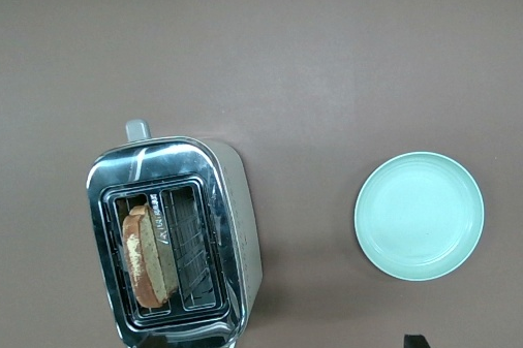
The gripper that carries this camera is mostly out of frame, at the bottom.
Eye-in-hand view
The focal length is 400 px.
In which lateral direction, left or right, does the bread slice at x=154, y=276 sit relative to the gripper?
left
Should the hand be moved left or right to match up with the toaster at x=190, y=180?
left
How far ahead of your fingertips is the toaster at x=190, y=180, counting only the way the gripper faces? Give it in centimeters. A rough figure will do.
27 cm
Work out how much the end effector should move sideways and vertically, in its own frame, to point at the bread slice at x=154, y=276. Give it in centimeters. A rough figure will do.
left: 15 cm / down: 5 cm
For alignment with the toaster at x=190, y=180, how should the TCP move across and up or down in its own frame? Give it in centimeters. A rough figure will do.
left: 12 cm / up: 5 cm
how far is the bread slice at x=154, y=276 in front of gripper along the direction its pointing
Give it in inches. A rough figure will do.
10 in
